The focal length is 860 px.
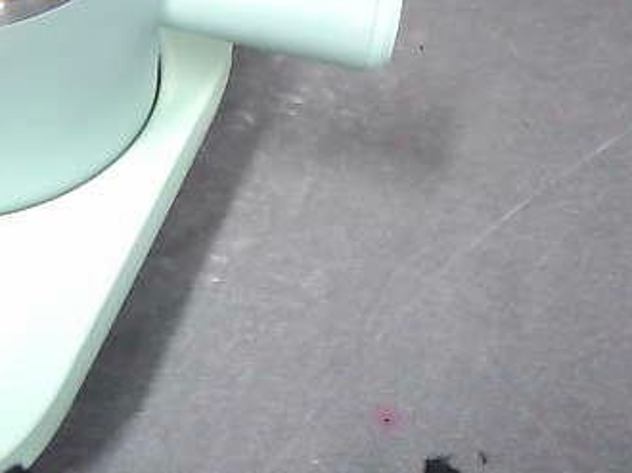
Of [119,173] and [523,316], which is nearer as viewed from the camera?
[119,173]

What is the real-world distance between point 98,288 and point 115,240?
0.82 inches

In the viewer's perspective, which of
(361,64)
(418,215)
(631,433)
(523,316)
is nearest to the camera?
(361,64)

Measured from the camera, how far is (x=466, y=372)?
0.354m

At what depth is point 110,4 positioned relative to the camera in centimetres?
26.4

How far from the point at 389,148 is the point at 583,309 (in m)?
0.116

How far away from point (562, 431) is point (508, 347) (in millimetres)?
40

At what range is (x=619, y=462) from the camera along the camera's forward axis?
33.9 cm

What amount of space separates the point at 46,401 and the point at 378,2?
6.58 inches

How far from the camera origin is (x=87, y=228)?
11.77 inches

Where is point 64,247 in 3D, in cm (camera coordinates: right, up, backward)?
(-8.7, -0.4, -29.3)

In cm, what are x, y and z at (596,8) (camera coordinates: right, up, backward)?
(15.6, 12.7, -51.5)

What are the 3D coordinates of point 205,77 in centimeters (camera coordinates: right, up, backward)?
(-4.5, 6.5, -35.7)

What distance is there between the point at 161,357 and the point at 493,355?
135mm

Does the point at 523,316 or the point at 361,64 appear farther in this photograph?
the point at 523,316

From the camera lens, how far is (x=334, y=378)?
34.3 centimetres

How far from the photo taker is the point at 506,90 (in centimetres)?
46.3

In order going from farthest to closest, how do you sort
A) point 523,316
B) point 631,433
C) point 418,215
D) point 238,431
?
point 418,215, point 523,316, point 631,433, point 238,431

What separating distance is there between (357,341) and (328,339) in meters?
0.012

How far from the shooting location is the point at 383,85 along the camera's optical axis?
0.454 m

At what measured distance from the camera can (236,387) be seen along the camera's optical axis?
0.334 m

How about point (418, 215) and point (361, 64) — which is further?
point (418, 215)

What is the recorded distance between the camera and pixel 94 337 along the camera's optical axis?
0.933 ft
